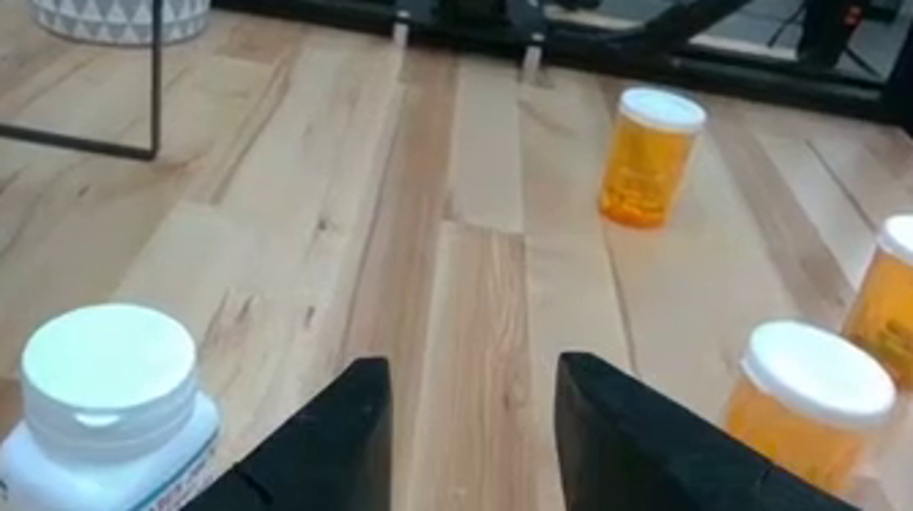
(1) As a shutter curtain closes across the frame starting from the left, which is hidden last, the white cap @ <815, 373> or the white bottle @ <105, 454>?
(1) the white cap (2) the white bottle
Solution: (1) the white cap
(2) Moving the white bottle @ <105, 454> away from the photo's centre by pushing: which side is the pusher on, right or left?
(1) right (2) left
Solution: (1) right
